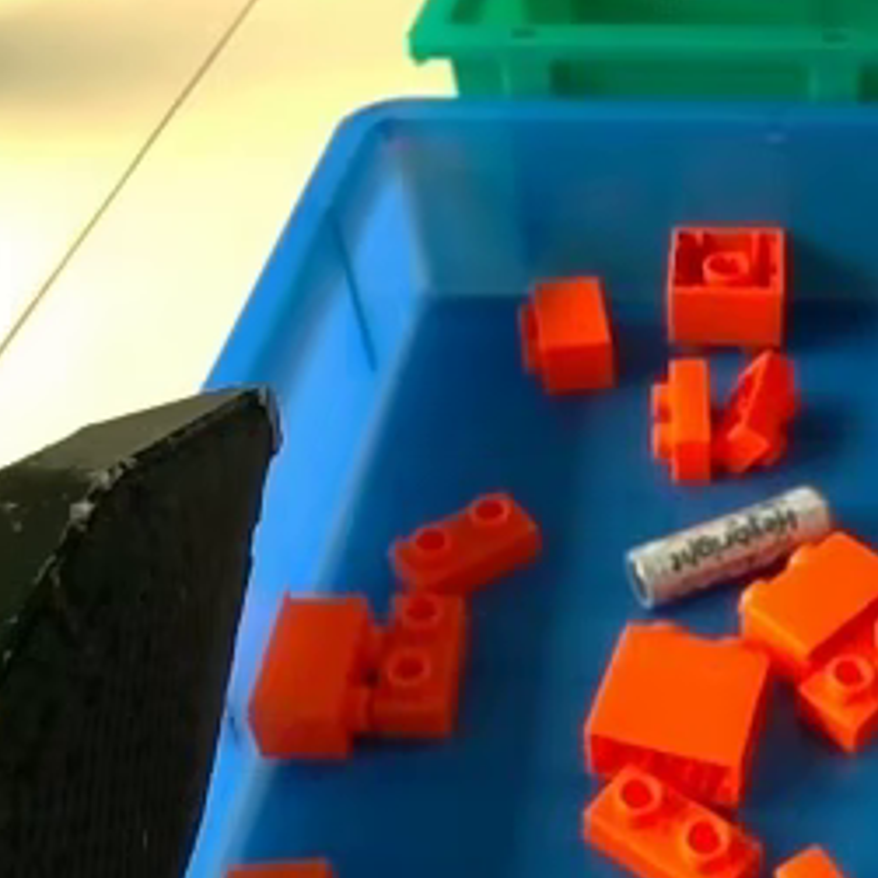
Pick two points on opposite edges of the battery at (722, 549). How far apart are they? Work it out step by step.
Actual size ≈ 4.5 cm
Endpoints: (631, 583), (825, 513)
Size in the image = √((825 − 631)² + (583 − 513)²) = 206 px
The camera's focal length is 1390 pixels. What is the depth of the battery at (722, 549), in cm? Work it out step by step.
Distance = focal length × actual size / size in the image = 1390 × 4.5 / 206 = 30.4 cm
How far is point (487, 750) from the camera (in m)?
0.266
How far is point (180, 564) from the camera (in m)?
0.081
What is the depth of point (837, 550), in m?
0.285
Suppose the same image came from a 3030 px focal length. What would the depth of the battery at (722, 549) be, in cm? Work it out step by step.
Distance = focal length × actual size / size in the image = 3030 × 4.5 / 206 = 66.2 cm
